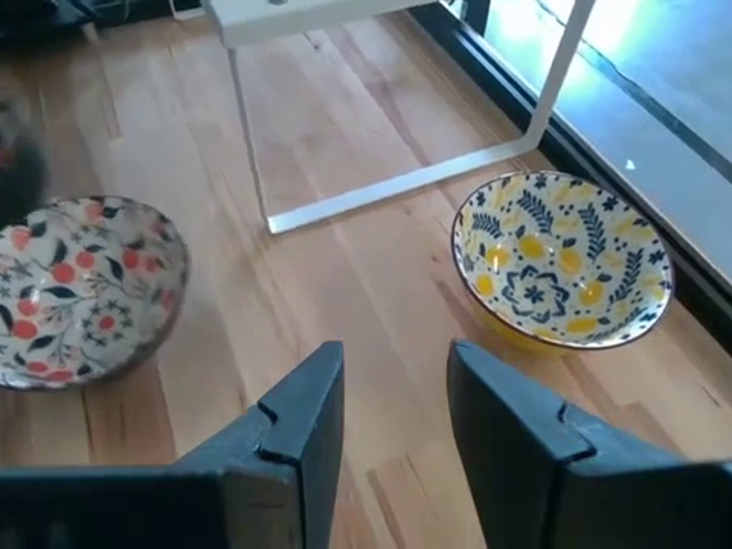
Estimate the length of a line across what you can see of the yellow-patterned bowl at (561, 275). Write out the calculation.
Real span ≈ 11.9 cm
Edge pixels: (458, 210), (664, 313)
Span in the image = √((664 − 458)² + (313 − 210)²) = 230 px
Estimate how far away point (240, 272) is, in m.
0.33
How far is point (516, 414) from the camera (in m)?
0.07
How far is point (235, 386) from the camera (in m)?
0.28
